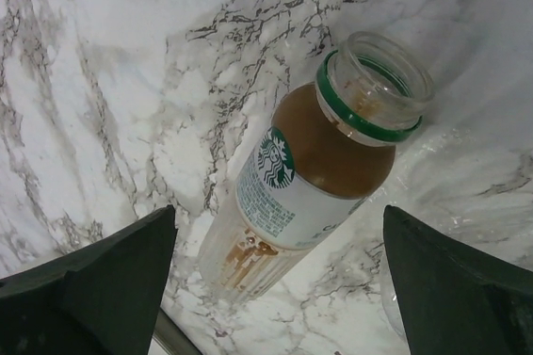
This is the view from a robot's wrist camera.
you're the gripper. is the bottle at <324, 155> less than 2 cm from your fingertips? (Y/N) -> N
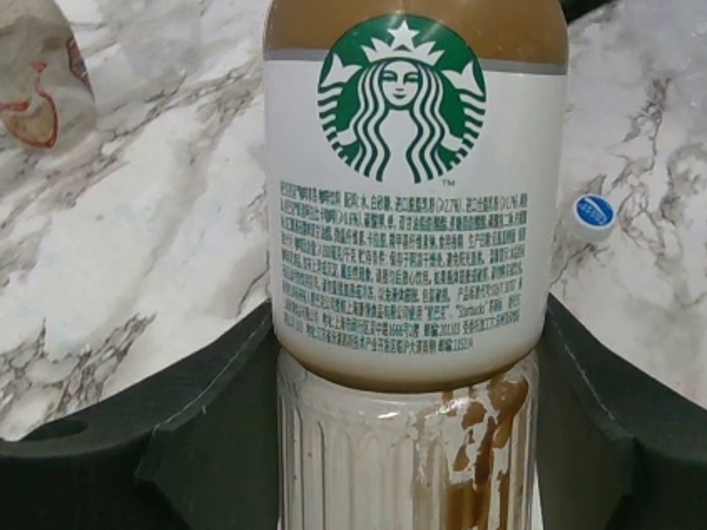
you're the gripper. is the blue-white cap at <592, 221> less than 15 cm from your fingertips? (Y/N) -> N
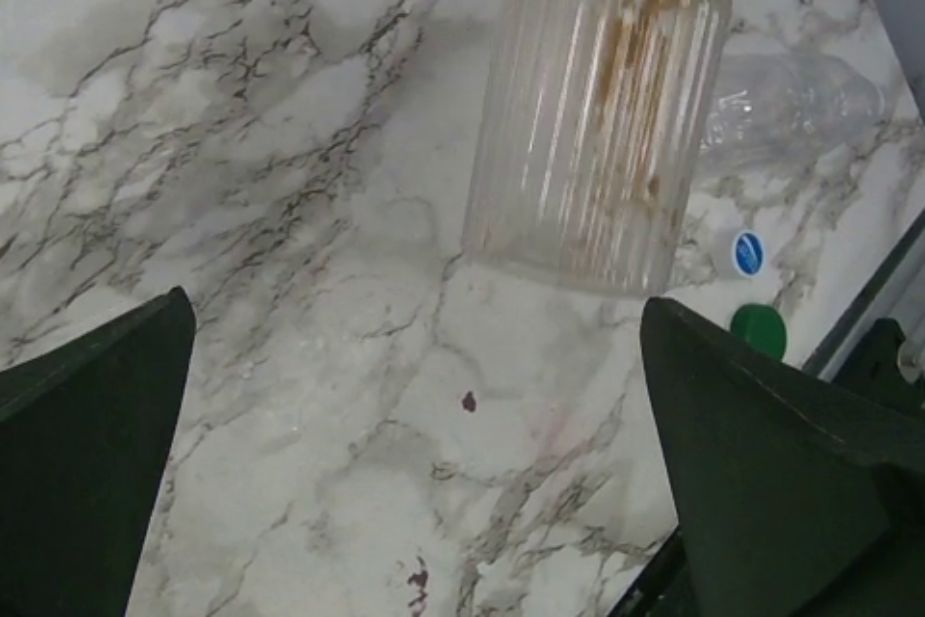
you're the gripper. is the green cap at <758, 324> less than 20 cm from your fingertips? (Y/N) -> N
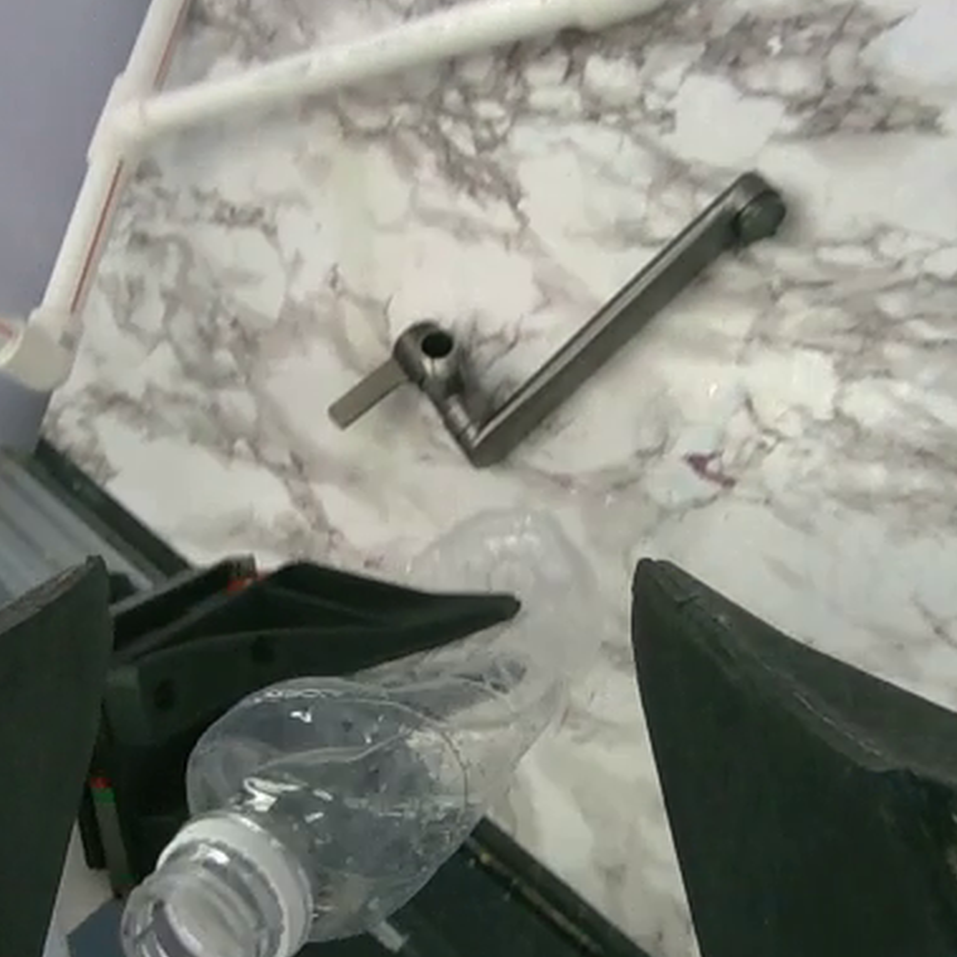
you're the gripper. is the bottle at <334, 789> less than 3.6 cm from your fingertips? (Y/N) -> N
